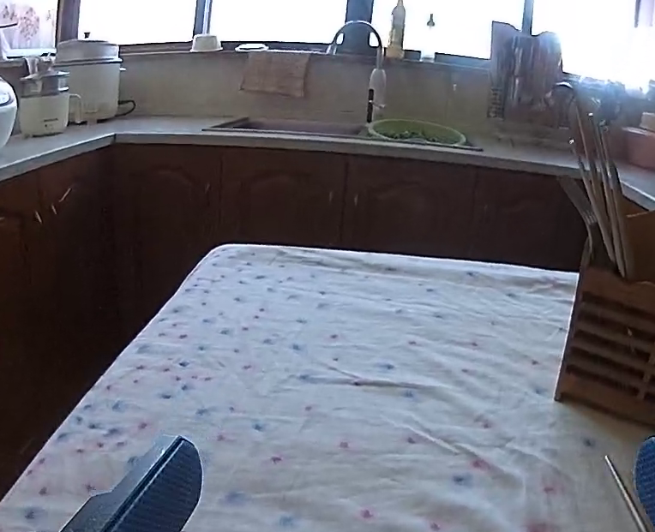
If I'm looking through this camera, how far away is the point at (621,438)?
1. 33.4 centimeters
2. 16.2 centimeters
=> 1.
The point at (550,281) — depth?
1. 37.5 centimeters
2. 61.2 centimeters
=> 2.
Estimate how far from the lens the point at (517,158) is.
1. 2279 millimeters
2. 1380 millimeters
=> 2.
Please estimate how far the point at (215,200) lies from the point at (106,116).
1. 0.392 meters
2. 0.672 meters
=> 2.
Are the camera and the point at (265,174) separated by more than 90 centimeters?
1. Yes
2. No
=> 1.
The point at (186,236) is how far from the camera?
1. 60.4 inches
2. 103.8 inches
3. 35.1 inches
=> 1.
